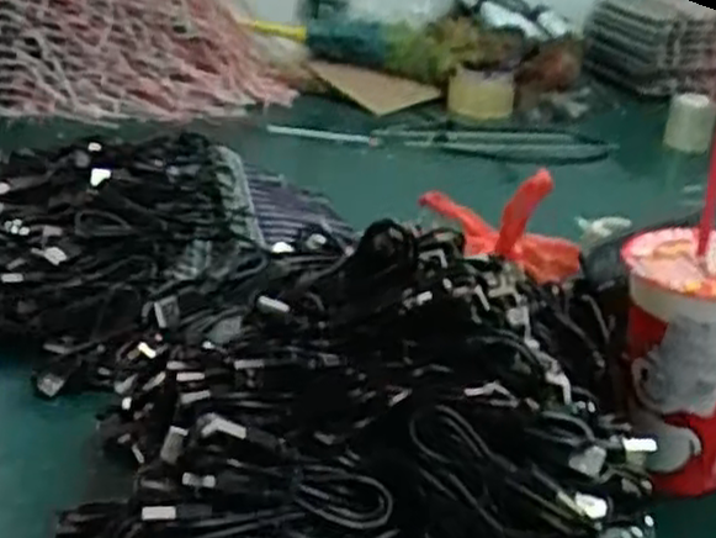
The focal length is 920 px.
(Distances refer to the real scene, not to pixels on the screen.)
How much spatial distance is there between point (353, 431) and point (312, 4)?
121.7 centimetres

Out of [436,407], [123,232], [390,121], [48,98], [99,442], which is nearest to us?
[436,407]

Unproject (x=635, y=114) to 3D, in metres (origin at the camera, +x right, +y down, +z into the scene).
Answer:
(0.410, -0.229, 1.344)

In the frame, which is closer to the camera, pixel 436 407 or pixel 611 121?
pixel 436 407

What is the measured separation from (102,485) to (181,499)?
153 mm

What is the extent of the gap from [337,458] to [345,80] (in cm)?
104.0

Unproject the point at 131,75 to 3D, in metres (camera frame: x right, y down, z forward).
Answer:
(-0.288, -0.245, 1.184)

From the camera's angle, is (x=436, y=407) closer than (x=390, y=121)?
Yes

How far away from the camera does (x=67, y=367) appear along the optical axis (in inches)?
23.70

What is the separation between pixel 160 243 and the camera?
66.2 centimetres

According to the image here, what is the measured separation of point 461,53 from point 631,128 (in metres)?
0.29

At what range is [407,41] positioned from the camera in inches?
53.49

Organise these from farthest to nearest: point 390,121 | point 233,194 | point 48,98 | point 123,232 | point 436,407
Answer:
point 390,121, point 48,98, point 233,194, point 123,232, point 436,407

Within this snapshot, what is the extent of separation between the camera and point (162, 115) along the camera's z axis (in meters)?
1.25

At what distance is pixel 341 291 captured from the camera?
443mm

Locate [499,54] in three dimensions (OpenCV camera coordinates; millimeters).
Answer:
(220, -332, 1422)

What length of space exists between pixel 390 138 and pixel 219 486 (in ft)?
2.92

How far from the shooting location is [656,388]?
51.4cm

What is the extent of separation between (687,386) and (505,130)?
2.547 feet

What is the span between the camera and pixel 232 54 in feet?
4.29

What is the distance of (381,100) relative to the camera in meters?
1.40

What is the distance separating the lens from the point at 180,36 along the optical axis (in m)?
1.26

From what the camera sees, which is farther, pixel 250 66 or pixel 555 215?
pixel 250 66
